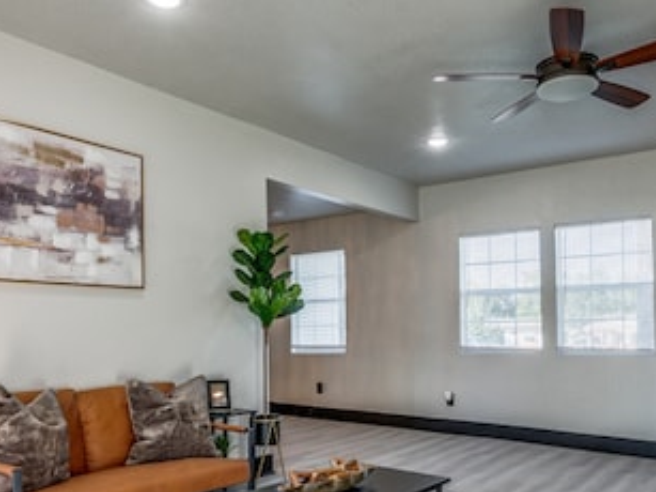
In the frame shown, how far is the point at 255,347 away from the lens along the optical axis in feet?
16.3

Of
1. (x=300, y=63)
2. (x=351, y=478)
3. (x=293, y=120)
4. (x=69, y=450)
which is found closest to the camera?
(x=351, y=478)

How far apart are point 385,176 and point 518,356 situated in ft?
7.61

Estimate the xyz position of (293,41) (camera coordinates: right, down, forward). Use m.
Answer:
(-0.18, -1.12, 3.67)

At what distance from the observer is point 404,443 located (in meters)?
6.03

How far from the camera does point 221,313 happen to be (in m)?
4.70

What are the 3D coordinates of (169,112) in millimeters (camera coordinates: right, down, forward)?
(-1081, -899, 4526)

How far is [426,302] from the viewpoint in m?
6.97

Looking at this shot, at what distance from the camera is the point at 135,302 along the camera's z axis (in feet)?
13.7

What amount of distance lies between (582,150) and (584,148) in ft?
0.23

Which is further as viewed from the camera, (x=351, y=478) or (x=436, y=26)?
(x=436, y=26)

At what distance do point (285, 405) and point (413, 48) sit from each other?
5720 mm

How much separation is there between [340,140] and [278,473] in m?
2.85

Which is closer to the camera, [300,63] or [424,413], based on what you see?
[300,63]

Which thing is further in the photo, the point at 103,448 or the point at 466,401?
the point at 466,401

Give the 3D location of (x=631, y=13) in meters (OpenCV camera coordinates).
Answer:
(1.55, -1.16, 3.24)

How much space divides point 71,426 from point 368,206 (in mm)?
3724

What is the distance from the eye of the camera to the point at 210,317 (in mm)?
4620

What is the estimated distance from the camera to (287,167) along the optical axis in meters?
5.42

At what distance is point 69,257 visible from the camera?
12.5 feet

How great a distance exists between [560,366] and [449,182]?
231cm

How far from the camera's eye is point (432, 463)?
5.18m

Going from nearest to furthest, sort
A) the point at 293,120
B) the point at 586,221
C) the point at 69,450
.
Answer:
the point at 69,450 → the point at 293,120 → the point at 586,221
